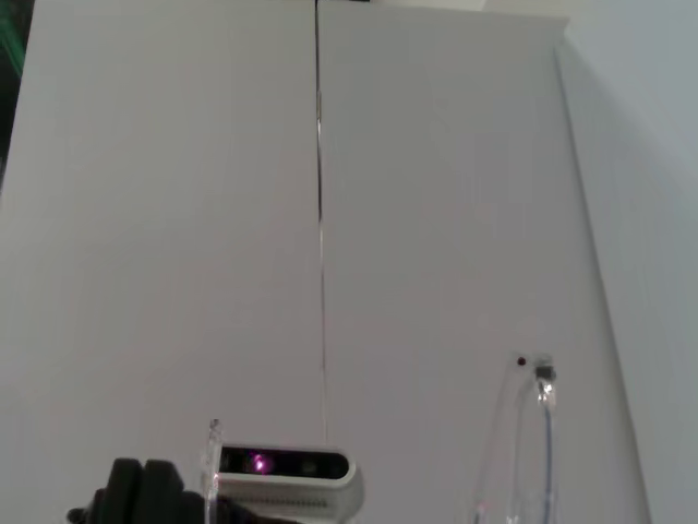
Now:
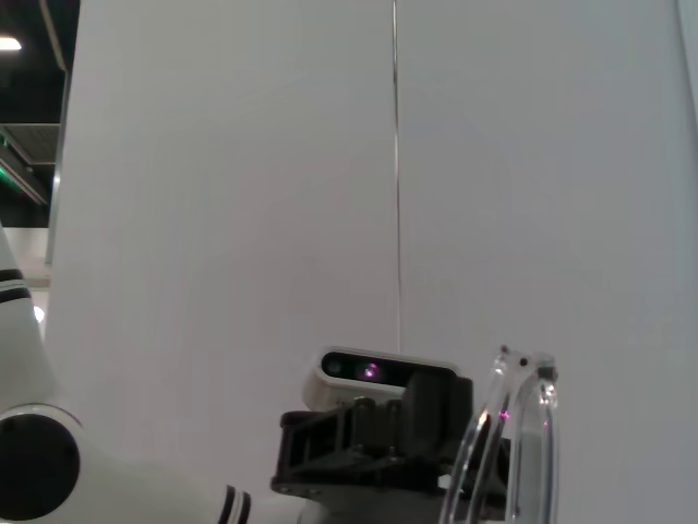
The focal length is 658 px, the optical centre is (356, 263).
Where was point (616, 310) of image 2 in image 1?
[529, 415]
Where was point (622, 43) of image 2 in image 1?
[527, 166]
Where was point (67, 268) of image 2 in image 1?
out of view
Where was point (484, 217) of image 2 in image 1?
[405, 325]
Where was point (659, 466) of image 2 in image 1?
out of view
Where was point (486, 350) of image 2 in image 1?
[408, 457]
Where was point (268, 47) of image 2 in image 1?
[202, 161]
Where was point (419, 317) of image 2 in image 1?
[342, 423]
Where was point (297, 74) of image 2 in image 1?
[228, 187]
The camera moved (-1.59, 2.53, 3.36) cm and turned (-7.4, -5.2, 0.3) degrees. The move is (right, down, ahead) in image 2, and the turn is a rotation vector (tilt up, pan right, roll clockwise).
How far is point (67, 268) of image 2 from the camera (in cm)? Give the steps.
Match in image 1: out of view, so can't triangulate
Depth by eye: about 76.4 cm
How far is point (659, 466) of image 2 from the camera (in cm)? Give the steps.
Match in image 1: out of view, so can't triangulate
Depth by eye: about 72.3 cm
